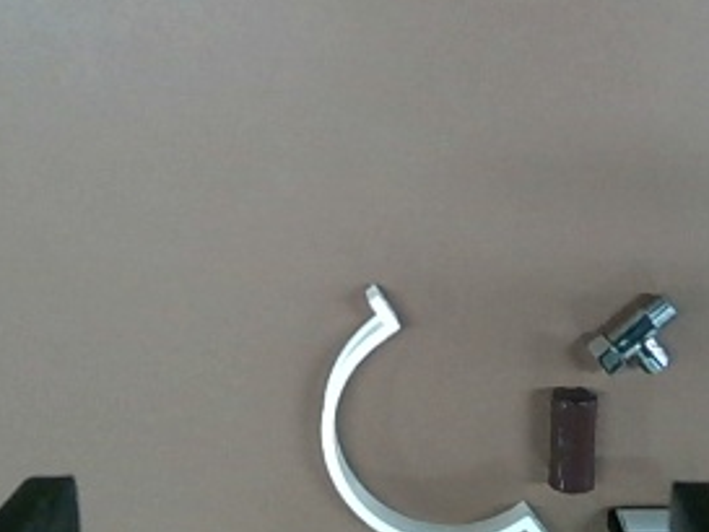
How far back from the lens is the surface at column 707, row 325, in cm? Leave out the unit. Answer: 64.5
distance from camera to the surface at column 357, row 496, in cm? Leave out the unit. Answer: 65.2
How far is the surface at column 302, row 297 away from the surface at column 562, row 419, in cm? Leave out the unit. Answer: 18.1
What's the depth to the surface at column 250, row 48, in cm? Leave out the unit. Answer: 61.3
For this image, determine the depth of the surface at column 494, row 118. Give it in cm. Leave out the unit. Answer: 61.9
